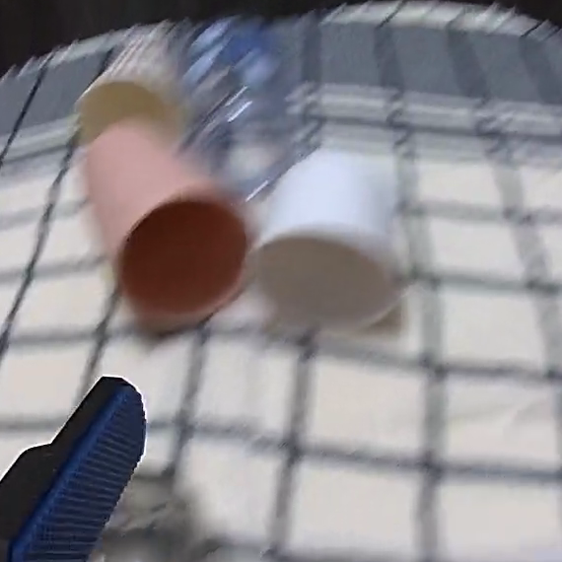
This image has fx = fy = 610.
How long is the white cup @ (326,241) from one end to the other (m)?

roughly 0.082 m

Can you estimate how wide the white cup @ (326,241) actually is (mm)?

roughly 59 mm

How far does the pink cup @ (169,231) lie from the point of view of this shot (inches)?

roughly 11.3 in

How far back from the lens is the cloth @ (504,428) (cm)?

roughly 23.9 cm

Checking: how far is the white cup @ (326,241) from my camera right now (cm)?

roughly 24.4 cm

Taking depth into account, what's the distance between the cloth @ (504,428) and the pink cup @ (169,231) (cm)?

roughly 18.1 cm

